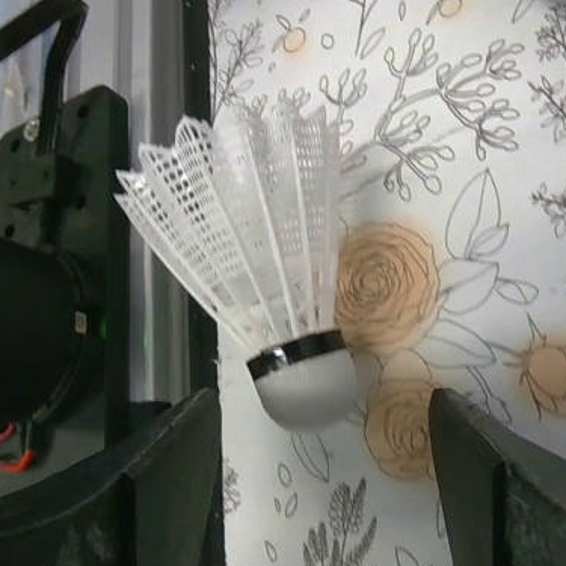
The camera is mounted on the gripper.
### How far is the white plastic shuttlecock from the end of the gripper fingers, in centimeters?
It's 5.3 cm.

